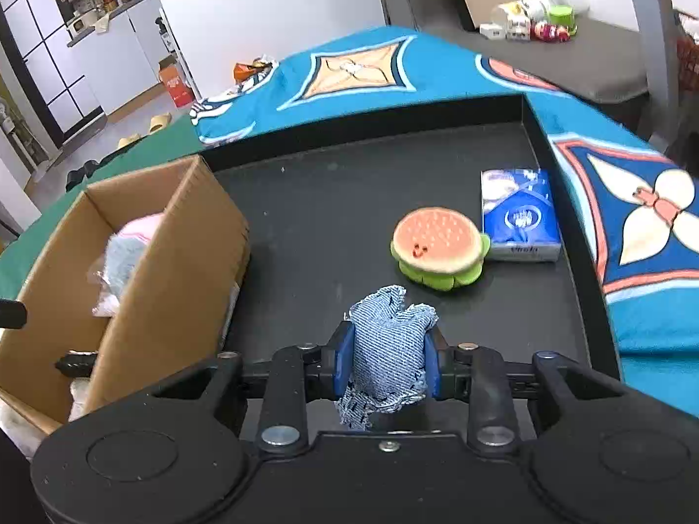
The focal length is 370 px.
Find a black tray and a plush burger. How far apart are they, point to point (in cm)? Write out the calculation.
Black tray: pixel (329, 213), depth ≈ 30.3 cm
Plush burger: pixel (438, 247), depth ≈ 22.0 cm
Offset in the image plane ≈ 8.4 cm
Depth offset = 30.3 - 22.0 = 8.3 cm
Straight-line distance = sqrt(offset in the image plane^2 + depth offset^2) = sqrt(8.4^2 + 8.3^2) = 11.8 cm
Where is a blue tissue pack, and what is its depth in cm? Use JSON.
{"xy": [519, 213], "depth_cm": 23.4}
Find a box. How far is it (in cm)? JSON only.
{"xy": [149, 281], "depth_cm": 16.5}
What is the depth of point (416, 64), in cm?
46.9
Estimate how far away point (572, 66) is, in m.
0.473
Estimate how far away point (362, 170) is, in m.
0.330
